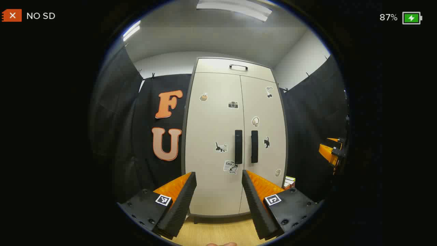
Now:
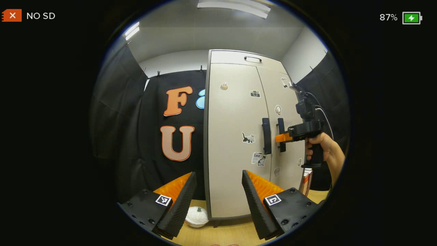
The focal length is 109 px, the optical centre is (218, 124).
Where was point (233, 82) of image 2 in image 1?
[213, 93]
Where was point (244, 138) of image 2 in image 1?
[217, 147]
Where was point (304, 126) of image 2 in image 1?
moved
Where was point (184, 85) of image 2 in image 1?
[176, 89]
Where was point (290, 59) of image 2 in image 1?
[287, 64]
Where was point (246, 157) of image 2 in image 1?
[218, 164]
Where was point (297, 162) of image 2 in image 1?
[275, 172]
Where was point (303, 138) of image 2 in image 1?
moved
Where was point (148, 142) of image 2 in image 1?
[140, 142]
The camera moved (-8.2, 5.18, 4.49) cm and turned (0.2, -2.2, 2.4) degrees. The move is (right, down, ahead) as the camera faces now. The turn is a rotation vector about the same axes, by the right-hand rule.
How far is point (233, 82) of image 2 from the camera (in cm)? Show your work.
Same point in image 1: (213, 93)
Lens distortion: too large to triangulate
Depth by eye ≈ 47.5 cm
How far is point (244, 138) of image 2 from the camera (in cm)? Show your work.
Same point in image 1: (217, 147)
Lens distortion: small
Corrected for the turn = (217, 147) rotated by (-0.2, 2.2, -2.4) degrees = (222, 147)
Shift in x = 222 - 244 = -22 px
Pixels from centre = 222 - 218 = 4 px
Depth = (focal length × move right - pixels from centre × move ahead) / shift = (109 × (-8.2) - 4 × 4.49) / (-22) = (-893.8 - 17.96) / (-22) = -911.76 / (-22) = 41.4 cm
